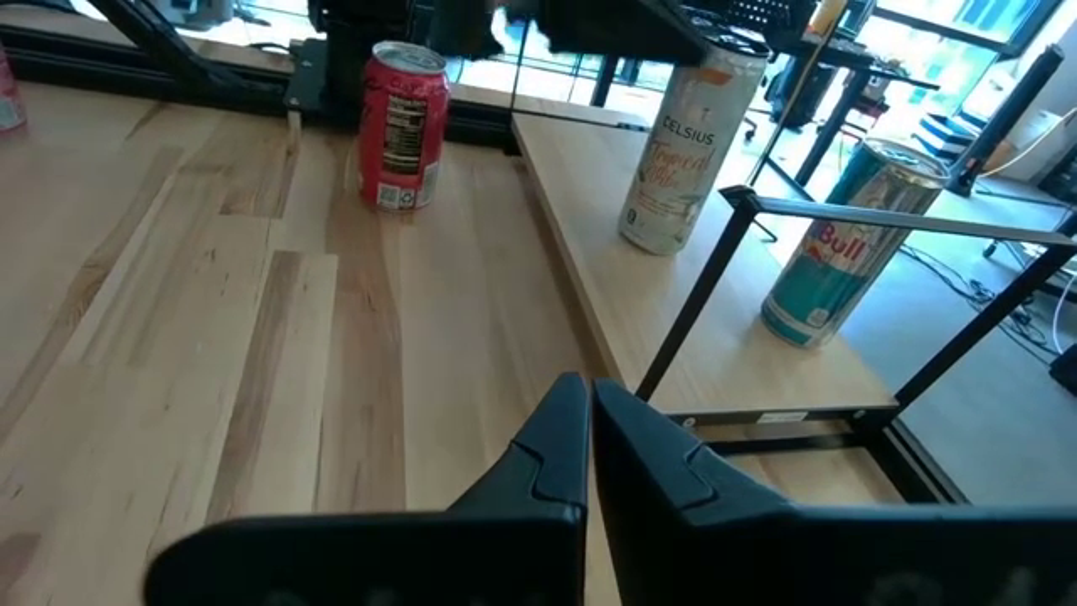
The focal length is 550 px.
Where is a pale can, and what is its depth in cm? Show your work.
Pixel: (712, 90)
Edge pixels: (655, 123), (724, 154)
Span in pixels = sqrt((724 - 655)^2 + (154 - 123)^2) = 76 px
Physical span ≈ 5.1 cm
Distance = focal length * physical span / span in pixels = 550 * 5.1 / 76 = 36.9 cm
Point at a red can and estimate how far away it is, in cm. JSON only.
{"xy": [12, 115], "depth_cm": 40.5}
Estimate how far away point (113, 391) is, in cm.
27.6
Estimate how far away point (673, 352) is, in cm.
26.2
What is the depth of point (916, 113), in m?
3.941
